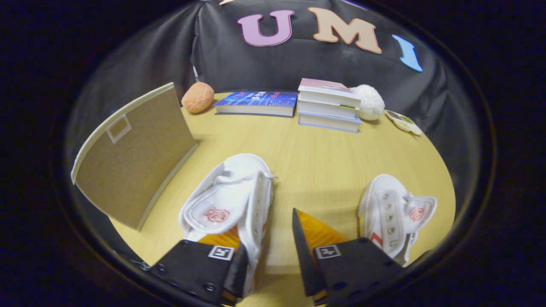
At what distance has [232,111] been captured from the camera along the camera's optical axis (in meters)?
0.395

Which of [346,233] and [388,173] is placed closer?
[346,233]

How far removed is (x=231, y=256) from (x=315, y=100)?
1.176 feet

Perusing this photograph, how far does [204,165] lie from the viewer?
0.814 ft

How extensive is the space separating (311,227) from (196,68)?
3.518 ft

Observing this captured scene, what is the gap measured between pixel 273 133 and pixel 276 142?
4.2cm

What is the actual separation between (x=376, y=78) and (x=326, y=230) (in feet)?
2.579

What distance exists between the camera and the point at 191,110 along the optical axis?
1.358ft

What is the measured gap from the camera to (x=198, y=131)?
1.149 feet

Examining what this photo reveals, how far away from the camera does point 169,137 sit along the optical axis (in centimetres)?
21.6

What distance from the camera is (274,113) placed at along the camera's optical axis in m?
0.373

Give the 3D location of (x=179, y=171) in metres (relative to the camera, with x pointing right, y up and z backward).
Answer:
(-0.198, -0.030, -0.237)

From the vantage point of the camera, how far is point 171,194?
19.1 cm

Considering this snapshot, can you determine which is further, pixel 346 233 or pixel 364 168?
pixel 364 168

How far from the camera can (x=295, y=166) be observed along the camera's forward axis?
0.799 ft

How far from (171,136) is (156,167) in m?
0.079

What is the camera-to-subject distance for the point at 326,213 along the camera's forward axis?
0.554ft

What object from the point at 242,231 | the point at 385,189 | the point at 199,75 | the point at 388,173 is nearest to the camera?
the point at 242,231

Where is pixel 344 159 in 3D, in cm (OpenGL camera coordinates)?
(13.5, -0.1, -25.4)

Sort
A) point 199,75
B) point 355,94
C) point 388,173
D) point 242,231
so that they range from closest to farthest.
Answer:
point 242,231, point 388,173, point 355,94, point 199,75

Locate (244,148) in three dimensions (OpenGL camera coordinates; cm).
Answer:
(-6.8, 2.5, -28.7)

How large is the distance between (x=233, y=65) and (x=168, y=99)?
2.076 ft
